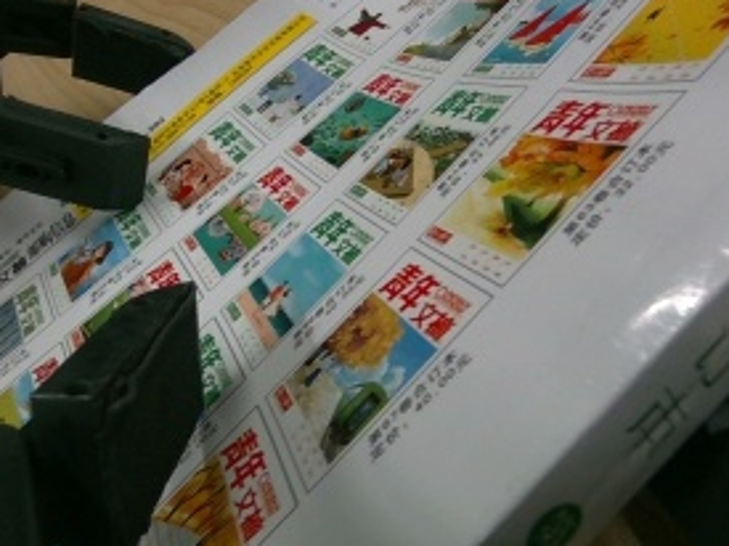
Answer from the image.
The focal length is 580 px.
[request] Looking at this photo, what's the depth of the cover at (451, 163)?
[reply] 11.3 cm
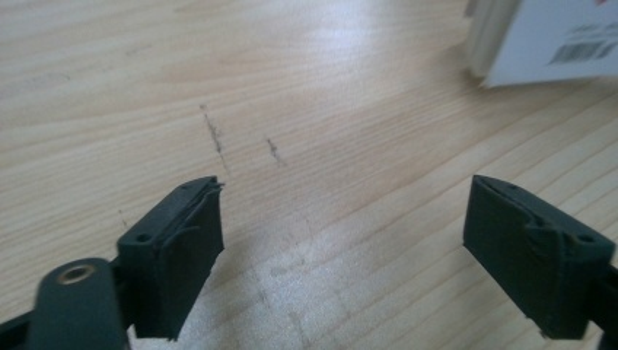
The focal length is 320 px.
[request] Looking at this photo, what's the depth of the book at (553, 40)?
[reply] 13.4 cm
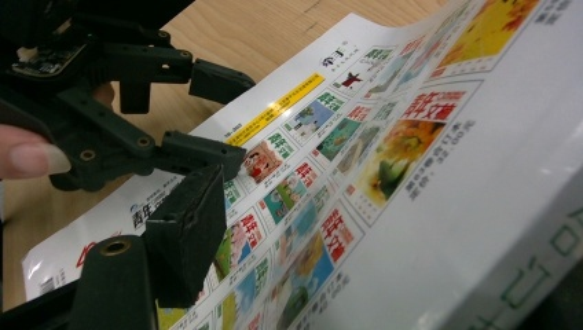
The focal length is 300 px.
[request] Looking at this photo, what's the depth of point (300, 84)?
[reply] 20.0 cm
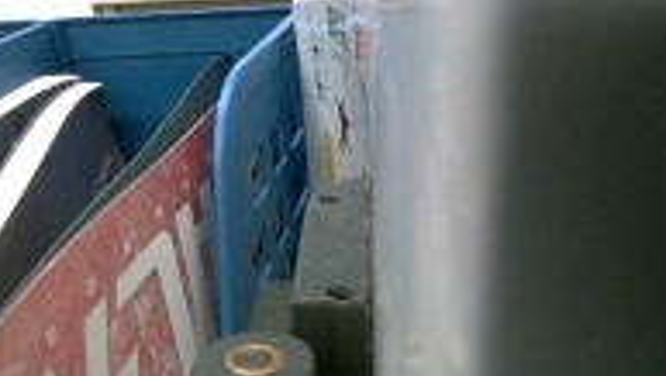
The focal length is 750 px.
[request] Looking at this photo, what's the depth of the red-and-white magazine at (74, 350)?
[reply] 11.6 cm
